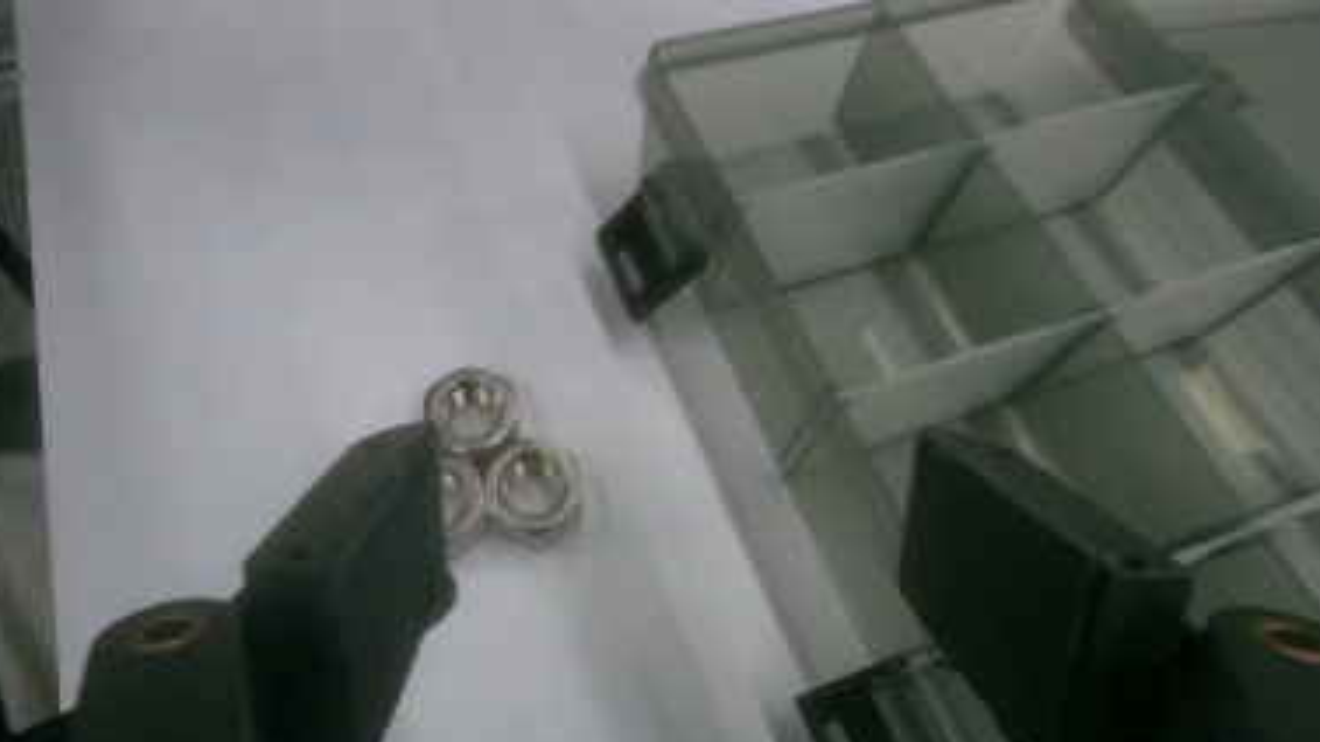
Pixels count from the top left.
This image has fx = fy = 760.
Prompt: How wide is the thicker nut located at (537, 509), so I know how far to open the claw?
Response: ~2.0 cm

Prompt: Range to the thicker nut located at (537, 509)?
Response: ~17.2 cm

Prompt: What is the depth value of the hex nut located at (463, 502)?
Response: ~16.5 cm

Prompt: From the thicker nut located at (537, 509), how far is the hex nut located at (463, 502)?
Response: ~1.7 cm

